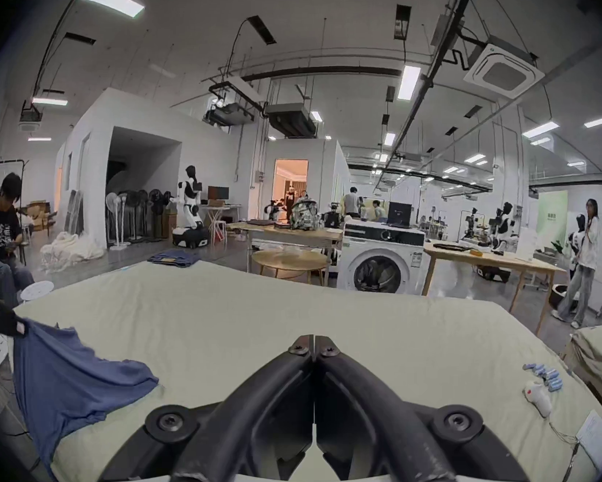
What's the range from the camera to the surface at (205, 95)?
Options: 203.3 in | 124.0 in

203.3 in

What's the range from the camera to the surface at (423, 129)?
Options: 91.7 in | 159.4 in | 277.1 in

277.1 in

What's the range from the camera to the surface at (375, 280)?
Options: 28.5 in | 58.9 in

58.9 in

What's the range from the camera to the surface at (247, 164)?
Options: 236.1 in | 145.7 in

236.1 in

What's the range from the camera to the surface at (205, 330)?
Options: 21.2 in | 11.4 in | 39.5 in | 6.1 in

21.2 in

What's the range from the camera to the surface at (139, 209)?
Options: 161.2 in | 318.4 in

161.2 in

